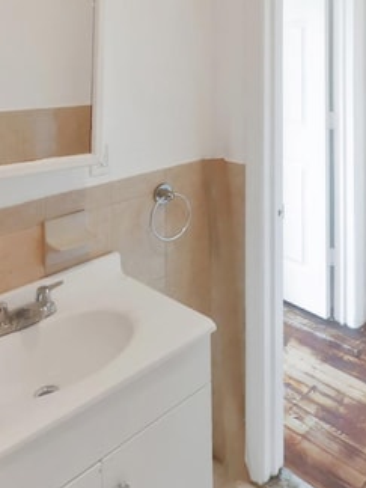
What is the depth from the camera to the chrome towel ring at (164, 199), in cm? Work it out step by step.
Opposite edges: (168, 182), (168, 243)
Real span across the view ≈ 18.8 cm
Apparent span = 243 - 182 = 61 px
Focal length ≈ 550 px
Depth = focal length · real span / apparent span = 550 · 18.8 / 61 = 169.5 cm
